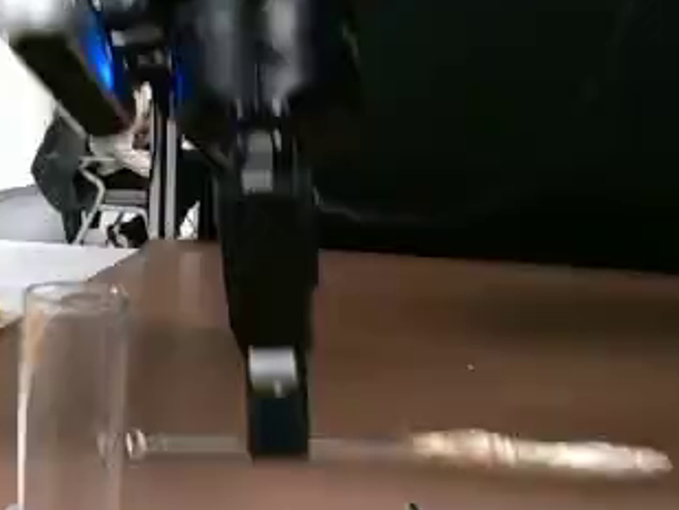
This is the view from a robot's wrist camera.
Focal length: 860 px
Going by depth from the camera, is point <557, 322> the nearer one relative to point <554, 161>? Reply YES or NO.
YES
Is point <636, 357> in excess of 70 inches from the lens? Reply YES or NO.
NO
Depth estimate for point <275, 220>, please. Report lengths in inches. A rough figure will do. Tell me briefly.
That's 12 inches.
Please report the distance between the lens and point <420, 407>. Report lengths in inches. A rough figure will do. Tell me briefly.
Around 25 inches.
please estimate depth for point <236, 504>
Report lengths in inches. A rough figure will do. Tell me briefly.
18 inches from the camera.
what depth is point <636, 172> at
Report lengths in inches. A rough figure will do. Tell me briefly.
49 inches, roughly.
